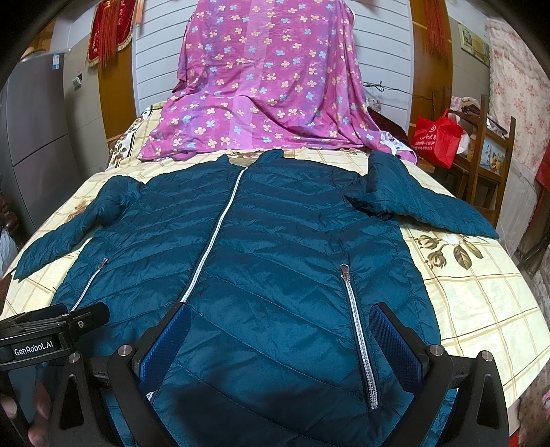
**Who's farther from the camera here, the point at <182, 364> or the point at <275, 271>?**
The point at <275, 271>

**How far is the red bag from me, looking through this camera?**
Roughly 75.4 centimeters

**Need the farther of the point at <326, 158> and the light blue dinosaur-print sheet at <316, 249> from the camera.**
Not in the image

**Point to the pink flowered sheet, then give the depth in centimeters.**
<268, 89>, 82.5 centimeters

